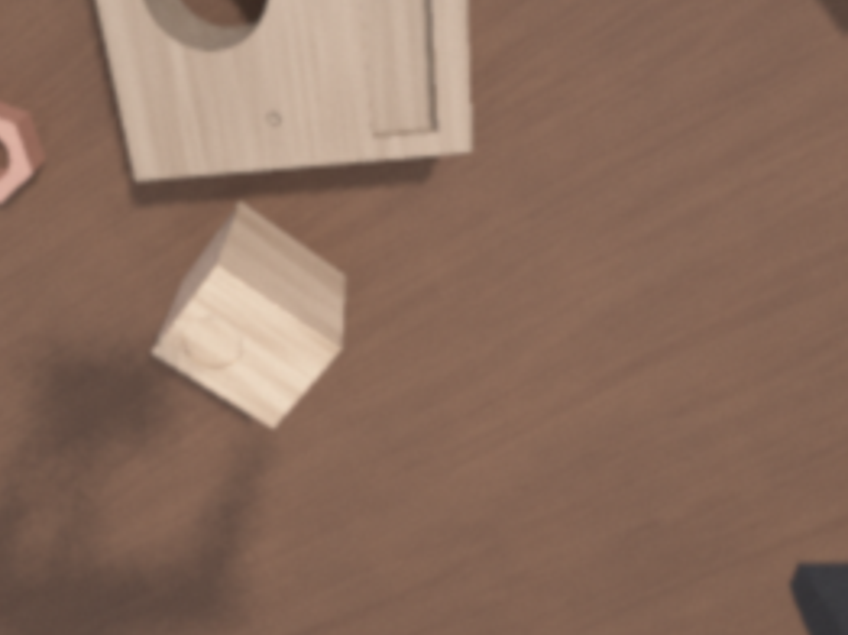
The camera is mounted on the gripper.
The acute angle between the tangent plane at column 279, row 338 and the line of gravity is 90°.
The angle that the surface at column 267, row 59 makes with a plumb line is 90°.
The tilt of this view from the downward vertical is 27°.
